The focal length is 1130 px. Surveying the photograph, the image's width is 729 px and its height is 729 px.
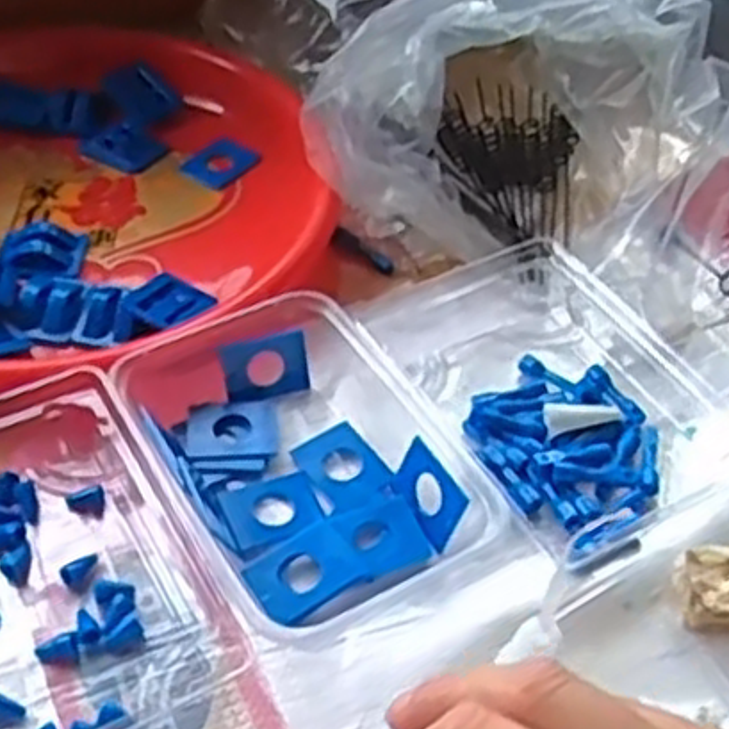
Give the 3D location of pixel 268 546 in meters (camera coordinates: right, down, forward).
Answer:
(-0.040, 0.076, 0.482)

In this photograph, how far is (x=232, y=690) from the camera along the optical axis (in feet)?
1.435

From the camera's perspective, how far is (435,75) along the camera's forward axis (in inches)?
23.66

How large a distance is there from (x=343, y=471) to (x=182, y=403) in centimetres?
8.2

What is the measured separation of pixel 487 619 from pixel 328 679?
6.8cm

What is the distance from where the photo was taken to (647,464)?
0.514 m

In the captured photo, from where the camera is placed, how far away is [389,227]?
2.015 feet

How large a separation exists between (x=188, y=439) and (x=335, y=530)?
0.085 m

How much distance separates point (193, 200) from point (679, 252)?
10.85 inches

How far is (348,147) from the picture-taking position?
2.045 feet

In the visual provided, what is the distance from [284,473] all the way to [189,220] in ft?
0.612

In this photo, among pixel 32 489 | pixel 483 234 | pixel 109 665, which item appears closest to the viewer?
pixel 109 665

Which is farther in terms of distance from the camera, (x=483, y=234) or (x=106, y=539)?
(x=483, y=234)

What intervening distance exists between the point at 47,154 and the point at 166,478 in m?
0.288

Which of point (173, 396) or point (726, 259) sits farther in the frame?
point (726, 259)

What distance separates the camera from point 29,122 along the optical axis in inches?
26.78

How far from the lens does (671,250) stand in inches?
24.75

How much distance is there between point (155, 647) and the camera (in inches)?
17.71

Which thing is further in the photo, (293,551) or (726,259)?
(726,259)

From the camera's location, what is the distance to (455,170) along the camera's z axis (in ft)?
2.185

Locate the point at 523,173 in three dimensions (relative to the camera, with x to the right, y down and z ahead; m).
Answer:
(0.095, -0.114, 0.670)

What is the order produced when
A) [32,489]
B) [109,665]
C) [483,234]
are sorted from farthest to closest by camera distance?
[483,234], [32,489], [109,665]

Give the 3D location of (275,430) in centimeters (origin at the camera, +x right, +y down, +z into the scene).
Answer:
(-4.2, 3.1, 53.1)
